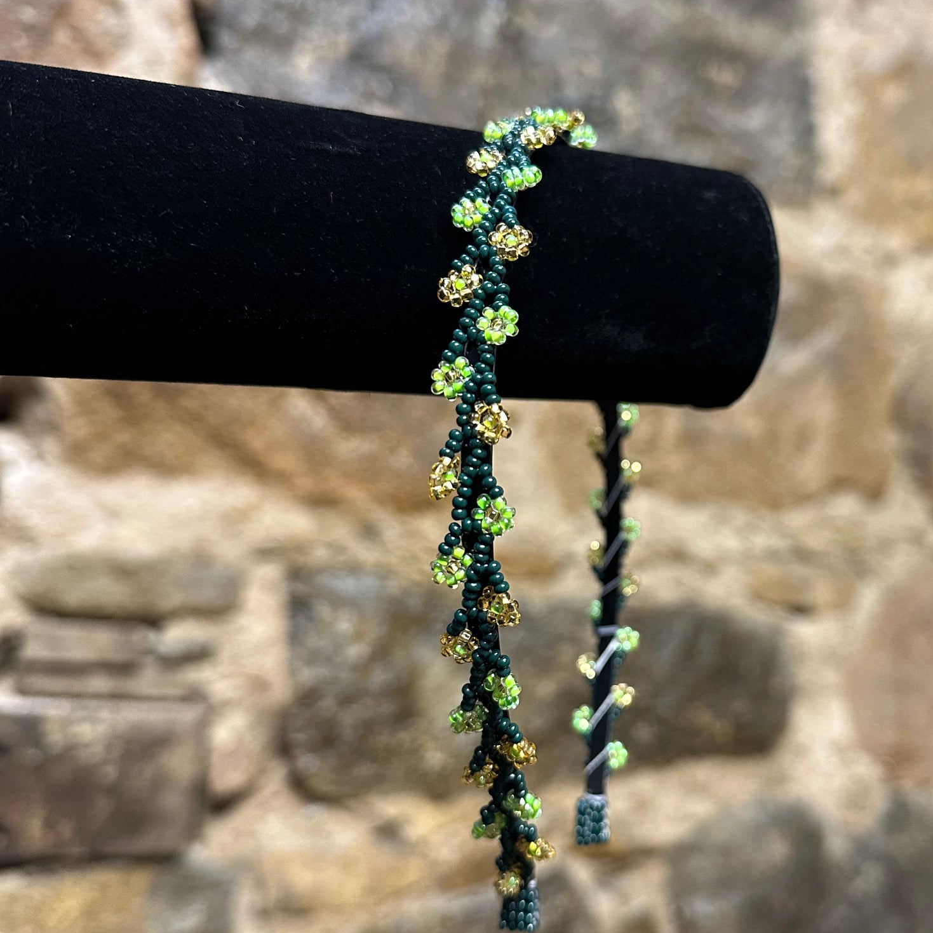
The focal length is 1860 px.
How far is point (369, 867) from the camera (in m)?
0.490
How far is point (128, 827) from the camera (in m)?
0.459
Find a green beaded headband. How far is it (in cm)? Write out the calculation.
Location: (495, 516)
Edges: (495, 120), (534, 925)
Size in the image = √((534 - 495)² + (925 - 120)²) = 806 px
Real size ≈ 15.0 cm
Depth = focal length · real size / size in the image = 1860 · 15.0 / 806 = 34.6 cm
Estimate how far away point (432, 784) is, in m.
0.498
